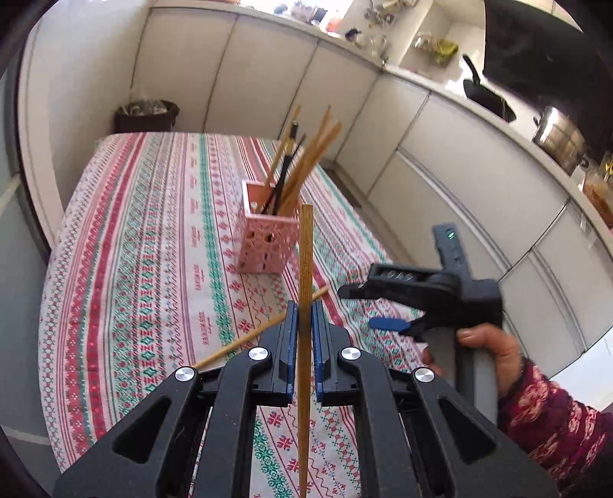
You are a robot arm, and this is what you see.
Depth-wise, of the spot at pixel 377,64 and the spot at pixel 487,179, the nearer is the spot at pixel 487,179.
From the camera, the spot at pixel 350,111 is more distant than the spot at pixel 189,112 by 29 cm.
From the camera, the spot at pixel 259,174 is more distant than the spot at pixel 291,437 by 32 cm.
